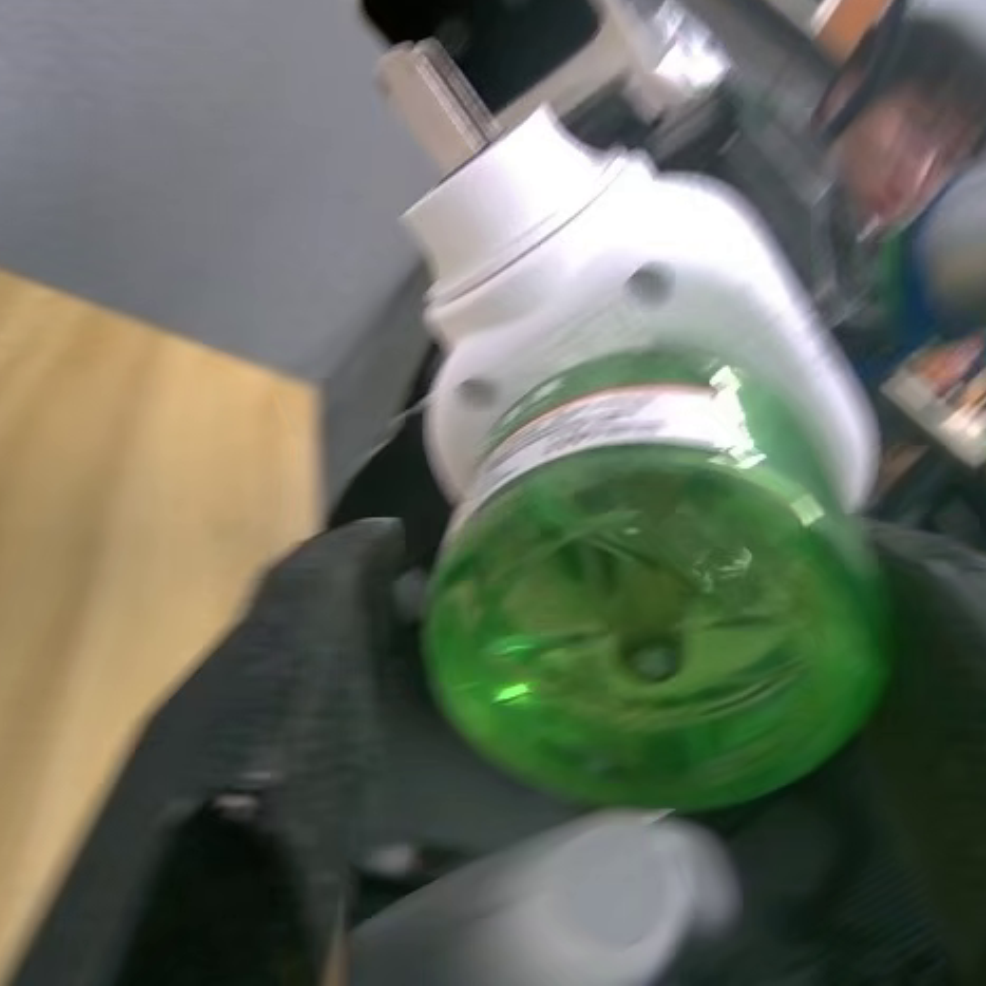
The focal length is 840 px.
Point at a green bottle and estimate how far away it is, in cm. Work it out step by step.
Pixel: (655, 611)
Opposite edges: (439, 696), (834, 499)
Size in pixels = √((834 − 439)² + (696 − 499)²) = 441 px
Actual size ≈ 4.4 cm
Depth = focal length × actual size ÷ size in pixels = 840 × 4.4 ÷ 441 = 8.4 cm
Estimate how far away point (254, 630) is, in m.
0.073
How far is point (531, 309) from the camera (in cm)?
10.7
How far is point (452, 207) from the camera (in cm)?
10.6
